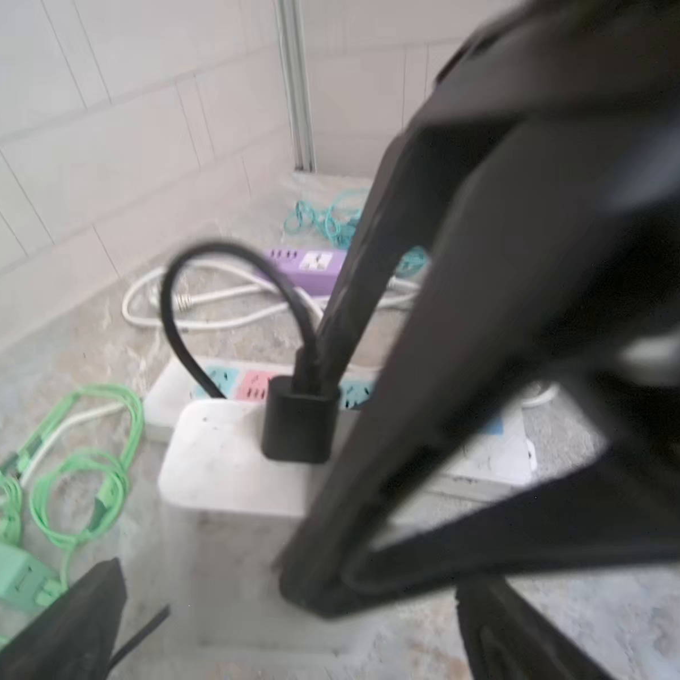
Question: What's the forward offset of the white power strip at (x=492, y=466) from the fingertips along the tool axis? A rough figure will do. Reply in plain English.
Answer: 126 mm along the approach axis.

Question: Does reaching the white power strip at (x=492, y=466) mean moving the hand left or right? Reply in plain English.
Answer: Right, no doubt.

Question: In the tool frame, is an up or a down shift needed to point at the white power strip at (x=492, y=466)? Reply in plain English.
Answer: Go down.

